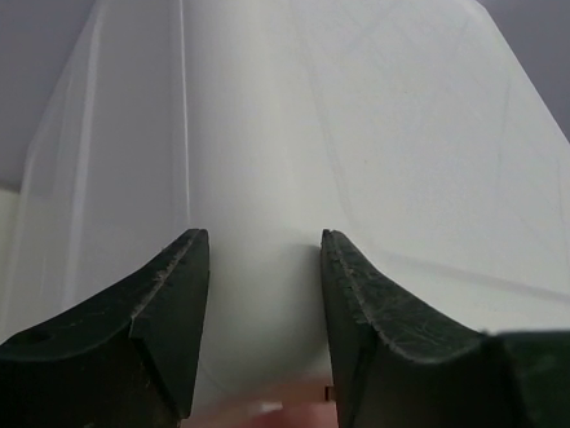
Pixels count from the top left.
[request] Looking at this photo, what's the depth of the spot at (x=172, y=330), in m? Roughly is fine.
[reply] 0.10
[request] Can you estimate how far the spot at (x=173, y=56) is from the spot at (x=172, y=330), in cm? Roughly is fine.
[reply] 16
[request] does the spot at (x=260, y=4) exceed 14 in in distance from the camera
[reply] Nope
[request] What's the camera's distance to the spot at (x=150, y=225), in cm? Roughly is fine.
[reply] 20
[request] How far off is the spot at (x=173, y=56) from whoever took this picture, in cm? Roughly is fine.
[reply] 22
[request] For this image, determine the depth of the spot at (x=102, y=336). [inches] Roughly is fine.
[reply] 3
